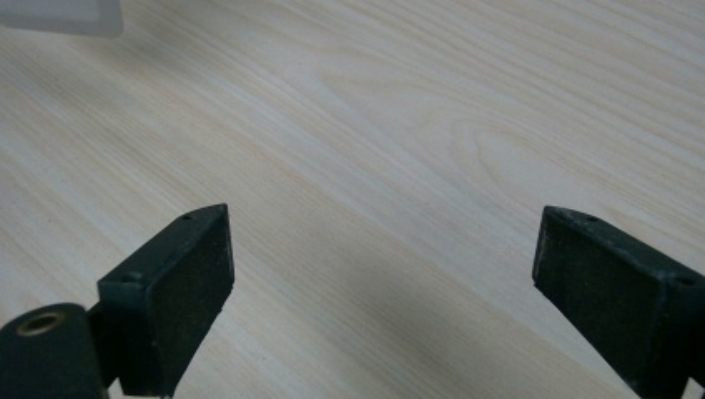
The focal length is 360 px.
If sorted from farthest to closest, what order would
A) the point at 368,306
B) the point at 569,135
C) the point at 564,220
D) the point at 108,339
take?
the point at 569,135 → the point at 368,306 → the point at 564,220 → the point at 108,339

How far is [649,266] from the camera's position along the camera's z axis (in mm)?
65

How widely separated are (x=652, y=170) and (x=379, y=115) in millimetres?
135

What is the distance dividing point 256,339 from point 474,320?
0.095m

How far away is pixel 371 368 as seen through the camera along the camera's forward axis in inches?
5.93

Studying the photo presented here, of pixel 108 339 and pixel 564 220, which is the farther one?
pixel 564 220

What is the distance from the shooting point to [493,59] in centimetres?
19.8

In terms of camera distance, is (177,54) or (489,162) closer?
(489,162)

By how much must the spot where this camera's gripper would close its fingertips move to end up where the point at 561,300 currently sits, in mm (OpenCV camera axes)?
(42, 16, -25)

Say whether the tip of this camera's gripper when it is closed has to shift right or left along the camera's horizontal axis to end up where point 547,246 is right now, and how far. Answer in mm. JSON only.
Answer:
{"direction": "right", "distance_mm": 41}

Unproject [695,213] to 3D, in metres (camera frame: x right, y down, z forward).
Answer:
(0.159, 0.006, 0.165)

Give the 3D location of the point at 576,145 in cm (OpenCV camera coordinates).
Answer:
(11.2, -2.7, 17.9)

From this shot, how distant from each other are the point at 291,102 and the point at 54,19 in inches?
4.43

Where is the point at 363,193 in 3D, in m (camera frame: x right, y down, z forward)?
(0.006, -0.003, 0.176)

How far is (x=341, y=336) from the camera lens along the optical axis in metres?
0.155

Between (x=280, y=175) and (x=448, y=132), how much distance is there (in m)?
0.088

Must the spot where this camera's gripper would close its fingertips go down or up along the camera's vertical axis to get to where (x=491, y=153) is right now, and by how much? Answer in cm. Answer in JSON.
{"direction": "up", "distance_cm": 3.1}

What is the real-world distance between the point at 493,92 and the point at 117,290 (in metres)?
0.188

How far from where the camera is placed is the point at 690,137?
0.177m

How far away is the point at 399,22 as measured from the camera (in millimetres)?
209

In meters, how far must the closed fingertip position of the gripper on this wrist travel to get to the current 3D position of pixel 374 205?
0.062

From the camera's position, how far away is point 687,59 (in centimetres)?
19.2

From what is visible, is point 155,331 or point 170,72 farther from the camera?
point 170,72

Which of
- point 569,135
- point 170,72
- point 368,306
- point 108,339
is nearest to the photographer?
point 108,339

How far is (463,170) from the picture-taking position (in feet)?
0.582

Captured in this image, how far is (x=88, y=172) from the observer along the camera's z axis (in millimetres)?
187
